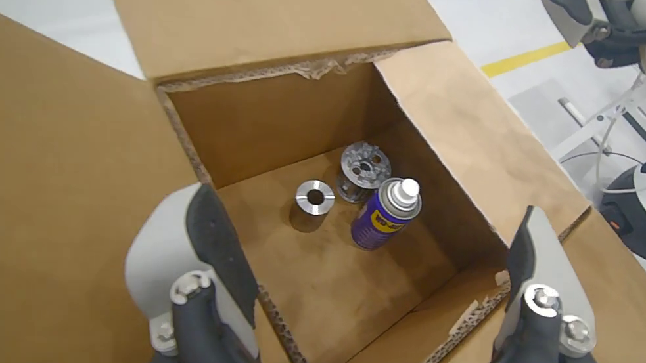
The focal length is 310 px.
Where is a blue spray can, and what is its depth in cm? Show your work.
Pixel: (382, 216)
Edge pixels: (370, 198), (403, 227)
Span in pixels = sqrt((403 - 370)^2 + (227 - 198)^2) = 44 px
True span: about 4.2 cm
Distance = focal length * true span / span in pixels = 310 * 4.2 / 44 = 29.6 cm
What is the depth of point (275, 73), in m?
0.243
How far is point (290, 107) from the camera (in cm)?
29.0
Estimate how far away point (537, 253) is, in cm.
10.3
